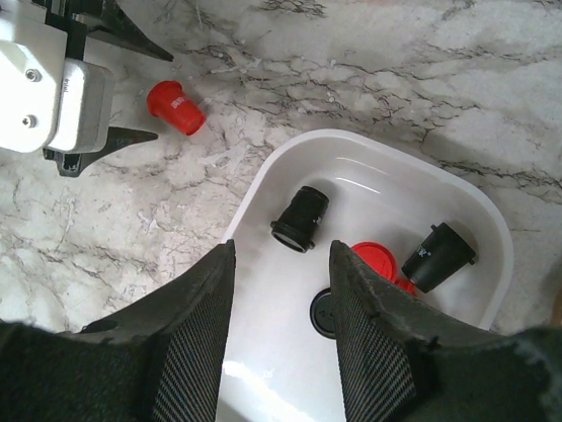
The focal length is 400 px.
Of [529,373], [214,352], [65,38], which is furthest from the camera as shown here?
[65,38]

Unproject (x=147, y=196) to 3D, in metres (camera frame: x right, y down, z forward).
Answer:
(-0.117, -0.012, 0.351)

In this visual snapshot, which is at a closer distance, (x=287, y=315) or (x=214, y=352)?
(x=214, y=352)

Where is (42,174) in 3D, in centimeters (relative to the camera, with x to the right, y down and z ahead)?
(-23.1, -3.5, 38.4)

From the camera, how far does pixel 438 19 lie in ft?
1.027

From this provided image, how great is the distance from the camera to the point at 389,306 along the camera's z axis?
0.283ft

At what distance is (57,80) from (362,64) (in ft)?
0.735

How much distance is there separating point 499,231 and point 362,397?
0.171 meters

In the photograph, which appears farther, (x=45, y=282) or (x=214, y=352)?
(x=45, y=282)

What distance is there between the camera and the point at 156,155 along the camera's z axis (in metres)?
0.356

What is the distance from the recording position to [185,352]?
0.076 m

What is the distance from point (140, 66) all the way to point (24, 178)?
15.8cm

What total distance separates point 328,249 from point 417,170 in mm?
95

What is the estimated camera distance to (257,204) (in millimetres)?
270

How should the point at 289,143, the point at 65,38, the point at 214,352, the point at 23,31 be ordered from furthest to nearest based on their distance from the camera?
the point at 289,143 > the point at 65,38 > the point at 23,31 > the point at 214,352

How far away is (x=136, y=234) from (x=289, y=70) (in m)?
0.194

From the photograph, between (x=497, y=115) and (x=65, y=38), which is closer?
(x=65, y=38)

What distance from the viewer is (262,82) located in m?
0.342

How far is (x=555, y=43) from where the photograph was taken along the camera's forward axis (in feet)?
0.948

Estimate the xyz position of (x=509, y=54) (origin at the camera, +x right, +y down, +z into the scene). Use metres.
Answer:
(0.174, -0.120, 0.295)

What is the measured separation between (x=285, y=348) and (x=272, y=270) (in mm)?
59

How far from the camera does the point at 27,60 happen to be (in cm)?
19.2

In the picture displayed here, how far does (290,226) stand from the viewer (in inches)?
11.03
